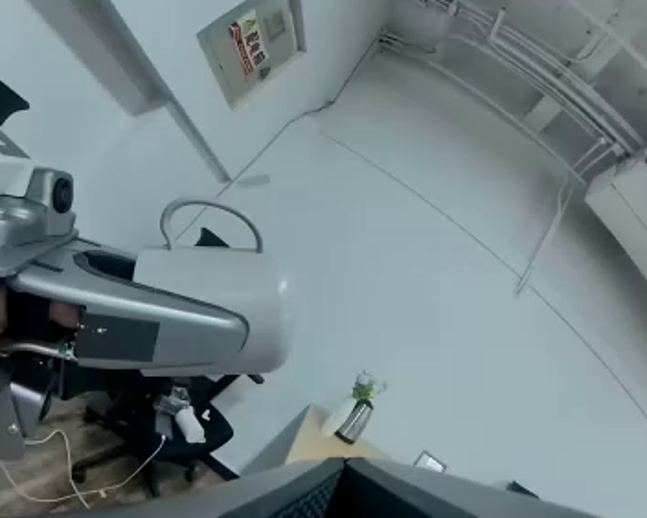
Tell which is farther away: pixel <372, 234> or pixel <217, 434>.
(A) pixel <372, 234>
(B) pixel <217, 434>
(A) pixel <372, 234>
How far does pixel <372, 234> sit from pixel <589, 368>?
(A) 55.6 feet
(B) 12.4 feet
(C) 26.3 feet
(D) 5.9 feet
(D) 5.9 feet
From where this photo was taken, how far away is pixel <488, 399>?
(A) 2.1 feet
(B) 4.4 feet
(B) 4.4 feet
Pixel <592, 430> is how far from the camera?
(A) 2.7 feet
(B) 4.0 feet
(B) 4.0 feet
